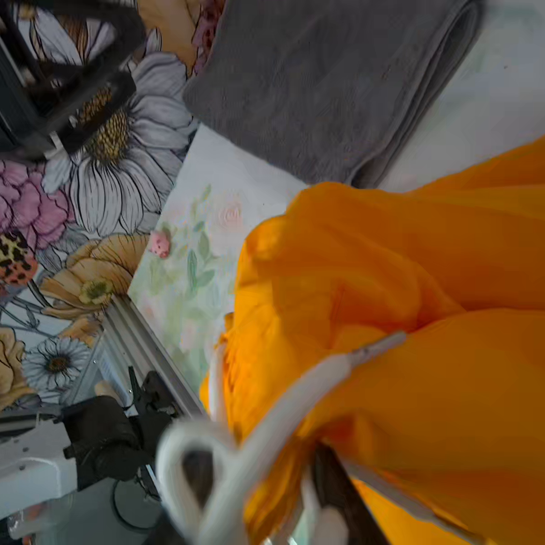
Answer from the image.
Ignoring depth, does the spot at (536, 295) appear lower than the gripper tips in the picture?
no
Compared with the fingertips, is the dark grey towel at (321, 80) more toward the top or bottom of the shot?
top
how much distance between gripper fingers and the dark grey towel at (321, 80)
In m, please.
roughly 0.392 metres
